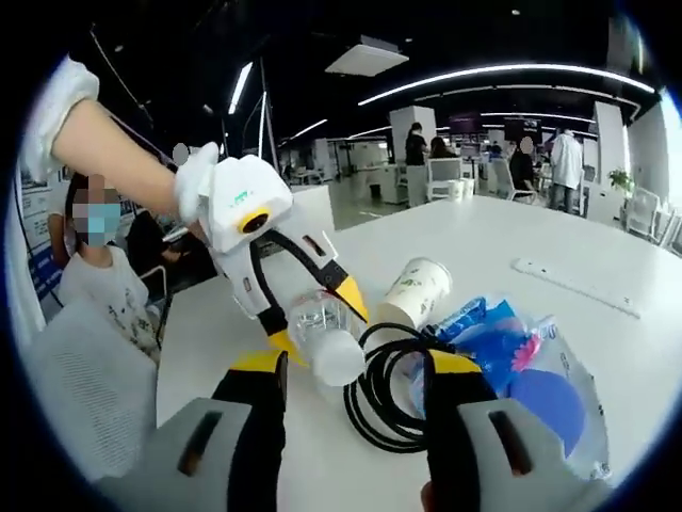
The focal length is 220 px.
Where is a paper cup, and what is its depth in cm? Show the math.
Location: (424, 282)
Edges: (395, 282), (433, 309)
Apparent span = √((433 − 395)² + (309 − 282)²) = 47 px
Actual span ≈ 5.1 cm
Depth = focal length × actual span / apparent span = 220 × 5.1 / 47 = 23.9 cm
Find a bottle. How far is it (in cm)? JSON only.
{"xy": [311, 315], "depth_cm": 16.1}
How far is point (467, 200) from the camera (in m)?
0.831
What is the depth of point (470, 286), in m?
0.308
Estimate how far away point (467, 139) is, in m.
2.674
